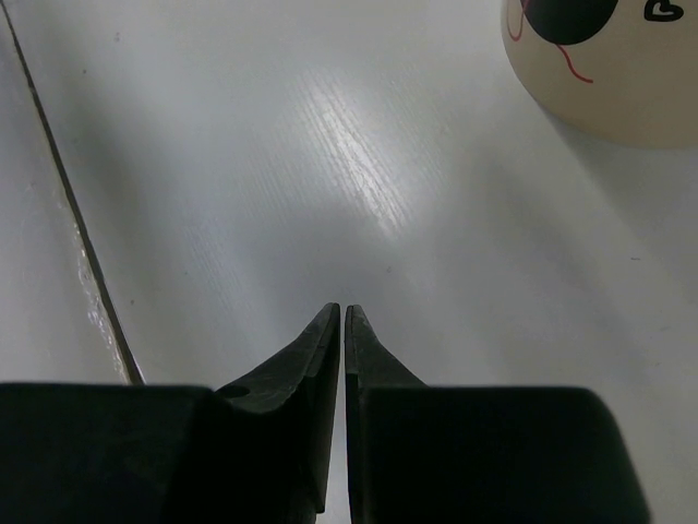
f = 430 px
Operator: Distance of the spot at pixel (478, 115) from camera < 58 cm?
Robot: yes
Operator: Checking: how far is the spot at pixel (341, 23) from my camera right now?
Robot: about 33.3 cm
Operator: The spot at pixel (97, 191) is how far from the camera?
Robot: about 33.5 cm
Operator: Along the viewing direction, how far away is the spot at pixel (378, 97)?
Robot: about 31.8 cm
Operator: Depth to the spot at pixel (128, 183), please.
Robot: about 33.3 cm
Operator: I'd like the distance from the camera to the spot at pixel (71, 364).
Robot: about 31.1 cm
